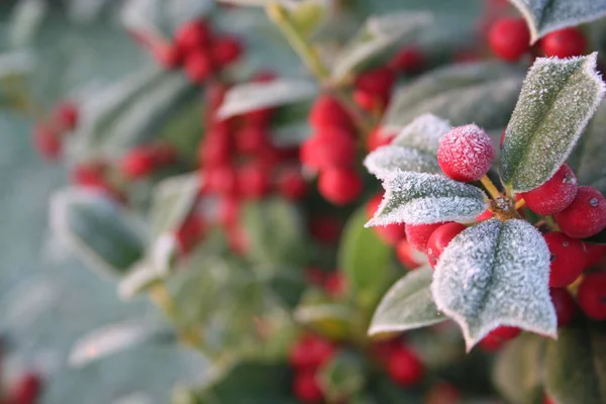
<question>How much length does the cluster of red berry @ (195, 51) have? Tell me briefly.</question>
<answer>Probably 2.9 centimetres.</answer>
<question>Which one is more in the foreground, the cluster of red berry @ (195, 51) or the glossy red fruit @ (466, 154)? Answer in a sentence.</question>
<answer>The glossy red fruit is nearer the lens.</answer>
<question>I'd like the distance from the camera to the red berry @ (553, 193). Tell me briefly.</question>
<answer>About 13.8 centimetres from the camera.</answer>
